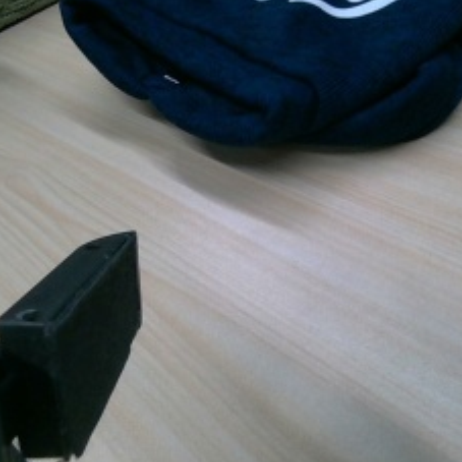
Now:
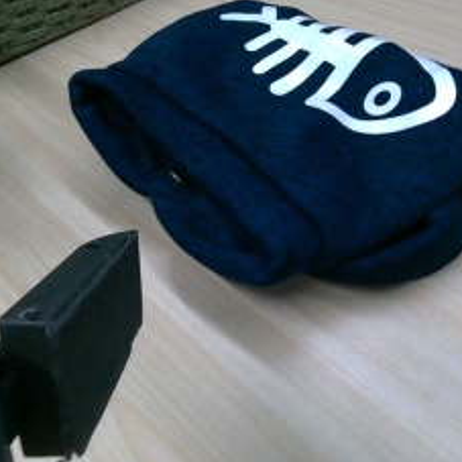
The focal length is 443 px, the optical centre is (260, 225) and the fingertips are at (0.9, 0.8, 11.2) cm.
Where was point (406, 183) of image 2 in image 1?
[392, 43]
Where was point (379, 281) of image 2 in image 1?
[377, 143]
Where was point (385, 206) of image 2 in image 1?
[374, 61]
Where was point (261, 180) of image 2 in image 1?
[252, 63]
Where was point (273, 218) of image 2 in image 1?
[267, 82]
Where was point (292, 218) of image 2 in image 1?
[284, 80]
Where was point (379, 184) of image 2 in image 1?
[367, 50]
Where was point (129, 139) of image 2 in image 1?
[122, 50]
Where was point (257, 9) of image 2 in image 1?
out of view
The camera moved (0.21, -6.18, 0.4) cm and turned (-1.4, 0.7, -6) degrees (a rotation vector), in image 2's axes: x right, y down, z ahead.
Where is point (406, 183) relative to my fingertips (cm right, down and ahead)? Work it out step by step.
Same point in image 1: (392, 43)
Lens distortion: small
Without the rotation = (392, 43) rotated by (1.4, -0.7, 6) degrees = (406, 46)
Parallax in y = 46 − 183 = -137 px
Pixels from centre = 46 − 225 = -179 px
Depth = (focal length × move down − pixels from centre × move ahead) / parallax = (443 × (-6.18) − (-179) × 0.4) / (-137) = (-2737.74 − (-71.6)) / (-137) = -2666.14 / (-137) = 19.5 cm
Right of the camera = (x − centre x) × depth / focal length = (406 − 260) × 19.5 / 443 = 6.4 cm
Down from the camera = (y − centre y) × depth / focal length = (183 − 225) × 19.5 / 443 = -1.8 cm
From the fingertips = (right, down, depth) − fingertips = (6.4, -1.8, 19.5) − (0.9, 0.8, 11.2) = (5.5, -2.6, 8.3) cm
Is that point where the fingertips would close? no
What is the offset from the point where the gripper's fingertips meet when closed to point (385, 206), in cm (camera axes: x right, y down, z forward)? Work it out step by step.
Same point in image 1: (374, 61)
Lens distortion: small
Without the rotation = (374, 61) rotated by (1.4, -0.7, 6) degrees = (386, 62)
Parallax in y = 62 − 206 = -144 px
Pixels from centre = 62 − 225 = -163 px
Depth = (focal length × move down − pixels from centre × move ahead) / parallax = (443 × (-6.18) − (-163) × 0.4) / (-144) = (-2737.74 − (-65.2)) / (-144) = -2672.54 / (-144) = 18.6 cm
Right of the camera = (x − centre x) × depth / focal length = (385 − 260) × 18.6 / 443 = 5.2 cm
Down from the camera = (y − centre y) × depth / focal length = (206 − 225) × 18.6 / 443 = -0.8 cm
From the fingertips = (right, down, depth) − fingertips = (5.2, -0.8, 18.6) − (0.9, 0.8, 11.2) = (4.3, -1.6, 7.4) cm
Is that point where the fingertips would close? no
